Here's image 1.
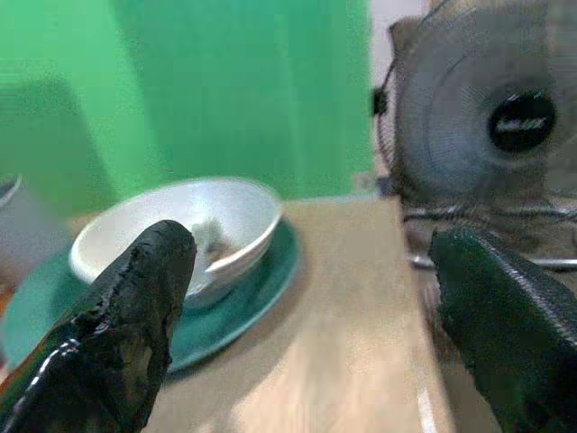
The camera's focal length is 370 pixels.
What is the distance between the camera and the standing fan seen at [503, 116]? 59.0 centimetres
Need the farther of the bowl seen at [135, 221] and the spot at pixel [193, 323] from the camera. The bowl seen at [135, 221]
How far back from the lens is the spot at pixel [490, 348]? 7.4 centimetres
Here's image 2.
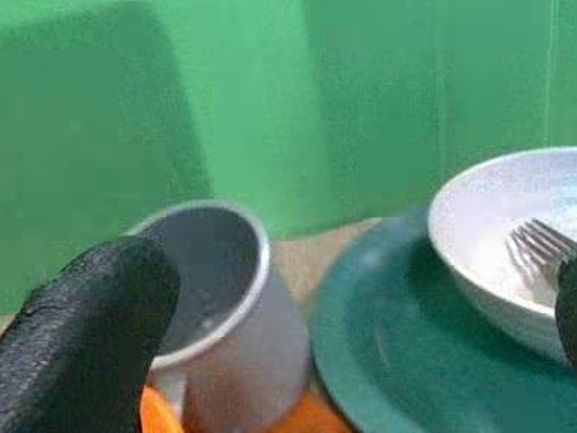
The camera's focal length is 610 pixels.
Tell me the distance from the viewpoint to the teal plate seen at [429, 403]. 27.2 centimetres
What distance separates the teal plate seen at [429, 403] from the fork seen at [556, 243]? 12.1 centimetres
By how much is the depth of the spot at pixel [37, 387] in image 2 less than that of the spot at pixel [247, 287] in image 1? 22.6 centimetres
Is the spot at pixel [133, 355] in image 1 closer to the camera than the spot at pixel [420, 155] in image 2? Yes
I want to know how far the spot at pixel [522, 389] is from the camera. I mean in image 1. 6.6 centimetres
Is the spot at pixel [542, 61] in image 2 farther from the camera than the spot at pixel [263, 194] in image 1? Yes
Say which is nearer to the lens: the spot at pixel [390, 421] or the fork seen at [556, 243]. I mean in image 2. The spot at pixel [390, 421]
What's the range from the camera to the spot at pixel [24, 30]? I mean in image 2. 34.8 centimetres
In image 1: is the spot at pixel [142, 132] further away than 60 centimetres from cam No
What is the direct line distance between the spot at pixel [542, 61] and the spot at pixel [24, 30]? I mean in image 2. 32.8 centimetres
